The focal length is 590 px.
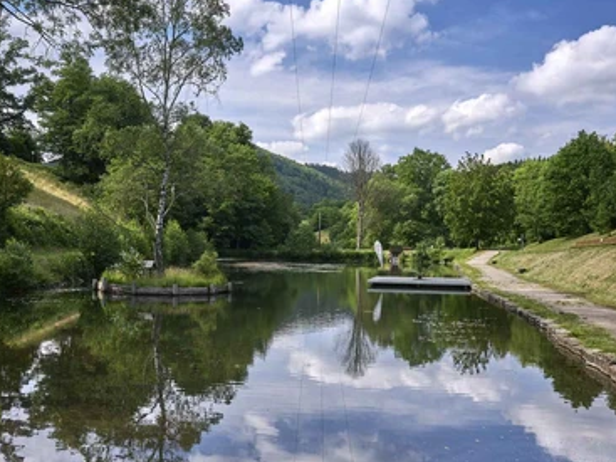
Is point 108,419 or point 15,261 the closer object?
point 108,419

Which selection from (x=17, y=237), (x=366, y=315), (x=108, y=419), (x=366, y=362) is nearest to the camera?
(x=108, y=419)

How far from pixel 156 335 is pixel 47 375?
5131 mm

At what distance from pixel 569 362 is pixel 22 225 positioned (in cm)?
2822

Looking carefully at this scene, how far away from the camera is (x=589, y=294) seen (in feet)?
84.2

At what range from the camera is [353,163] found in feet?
251

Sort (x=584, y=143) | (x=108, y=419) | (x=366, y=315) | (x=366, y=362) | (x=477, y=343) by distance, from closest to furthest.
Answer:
(x=108, y=419) → (x=366, y=362) → (x=477, y=343) → (x=366, y=315) → (x=584, y=143)

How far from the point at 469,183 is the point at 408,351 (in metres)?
46.3

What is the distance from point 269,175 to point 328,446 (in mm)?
72527

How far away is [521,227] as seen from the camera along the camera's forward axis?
59134mm

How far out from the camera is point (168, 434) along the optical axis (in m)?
8.00

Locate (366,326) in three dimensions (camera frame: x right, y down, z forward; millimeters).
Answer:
(1890, 3138, 19328)

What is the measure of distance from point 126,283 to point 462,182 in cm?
4179

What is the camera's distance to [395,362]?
13.7m

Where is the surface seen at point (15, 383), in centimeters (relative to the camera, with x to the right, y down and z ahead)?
(-528, 276, 1024)

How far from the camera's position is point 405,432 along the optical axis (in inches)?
339

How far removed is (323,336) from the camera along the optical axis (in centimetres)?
1727

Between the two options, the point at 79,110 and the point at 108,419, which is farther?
the point at 79,110

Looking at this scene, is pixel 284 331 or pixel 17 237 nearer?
pixel 284 331

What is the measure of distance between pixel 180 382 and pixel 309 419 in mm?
3036

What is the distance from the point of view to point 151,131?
26794 millimetres

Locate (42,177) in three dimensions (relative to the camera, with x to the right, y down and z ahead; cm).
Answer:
(-2156, -435, 4686)

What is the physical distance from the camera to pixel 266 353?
14.3 m
